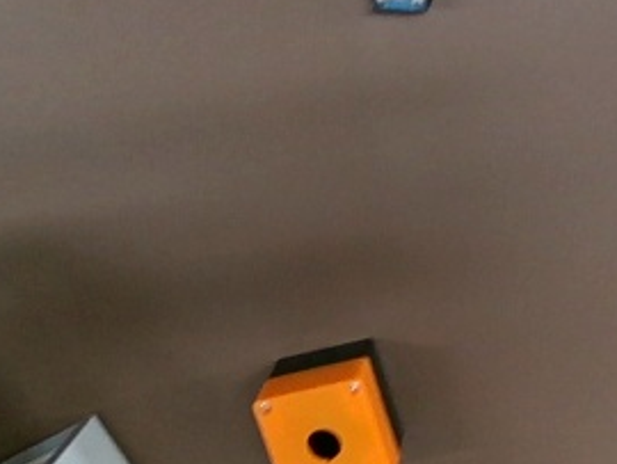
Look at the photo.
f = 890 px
Input: What's the depth to the orange box @ (327, 430)?
Options: 1.80 meters | 0.58 meters | 1.02 meters
Output: 0.58 meters
Input: i need the depth for the spot at (277, 414)
Options: 0.57 meters | 0.29 meters
Output: 0.57 meters
Input: i need the depth for the spot at (76, 296)
Options: 0.65 meters | 0.35 meters
Output: 0.65 meters
Input: Distance of the spot at (300, 314) from the lens?
Options: 0.62 meters | 1.33 meters | 0.29 meters
Output: 0.62 meters
Input: Is the spot at (206, 325) less than 0.5 meters from the camera?
Options: Yes | No
Output: No
Input: Please tell me the depth of the spot at (485, 410) as seen from the camera.
Options: 0.61 meters | 0.41 meters
Output: 0.61 meters
Input: How much distance separates the camera from the spot at (195, 307)?
Options: 0.43 meters | 0.63 meters
Output: 0.63 meters
